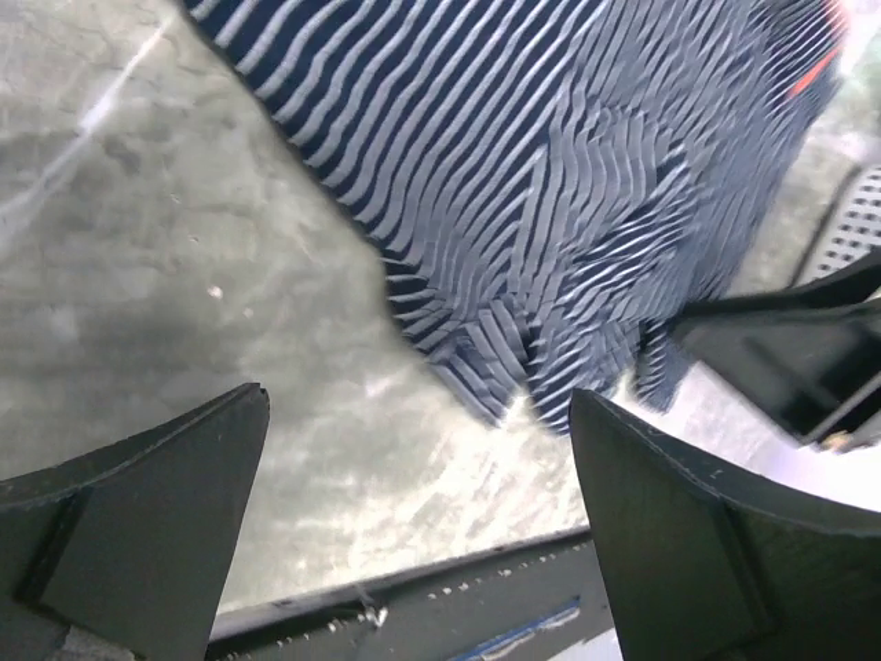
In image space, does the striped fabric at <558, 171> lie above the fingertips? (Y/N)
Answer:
Y
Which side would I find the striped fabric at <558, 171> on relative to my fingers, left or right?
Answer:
right
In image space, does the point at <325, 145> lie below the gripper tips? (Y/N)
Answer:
N
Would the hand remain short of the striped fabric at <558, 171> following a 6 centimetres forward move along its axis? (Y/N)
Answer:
Y
